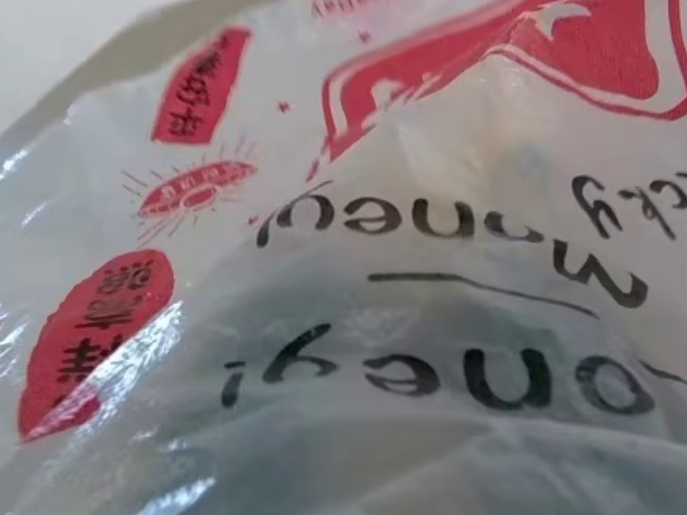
pixel (x=141, y=481) depth from viewpoint: 84 mm
measured depth of pixel (x=428, y=382): 82 mm
pixel (x=470, y=399) distance to camera: 80 mm
